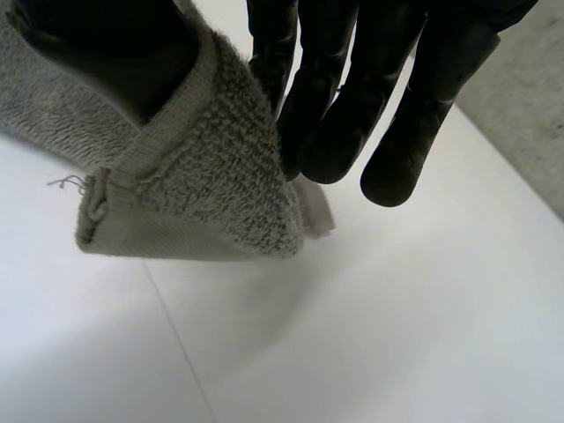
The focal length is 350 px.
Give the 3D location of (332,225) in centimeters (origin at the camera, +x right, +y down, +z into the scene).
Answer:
(4.4, 1.4, 28.5)

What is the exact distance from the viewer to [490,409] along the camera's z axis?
0.25 m

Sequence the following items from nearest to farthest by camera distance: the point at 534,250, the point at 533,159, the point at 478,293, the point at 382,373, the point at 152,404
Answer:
the point at 152,404 < the point at 382,373 < the point at 478,293 < the point at 534,250 < the point at 533,159

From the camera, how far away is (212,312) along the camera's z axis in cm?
20.0

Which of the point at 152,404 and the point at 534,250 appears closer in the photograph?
the point at 152,404

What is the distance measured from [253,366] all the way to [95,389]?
79 mm

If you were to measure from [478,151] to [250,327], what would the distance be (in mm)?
450

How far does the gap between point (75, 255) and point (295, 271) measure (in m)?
0.14

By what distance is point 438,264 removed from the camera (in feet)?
1.04

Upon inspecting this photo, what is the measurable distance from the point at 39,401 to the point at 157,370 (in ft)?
0.16

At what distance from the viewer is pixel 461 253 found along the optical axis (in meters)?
0.34

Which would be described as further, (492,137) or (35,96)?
(492,137)

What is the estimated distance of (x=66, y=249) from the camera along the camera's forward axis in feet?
0.60

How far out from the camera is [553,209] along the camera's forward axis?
493mm

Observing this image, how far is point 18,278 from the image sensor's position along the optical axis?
0.547 feet

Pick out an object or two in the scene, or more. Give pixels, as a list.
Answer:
- towel (203, 167)

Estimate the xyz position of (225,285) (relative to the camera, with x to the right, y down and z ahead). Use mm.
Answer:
(-33, 47, 213)

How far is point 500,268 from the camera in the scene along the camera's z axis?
0.36m
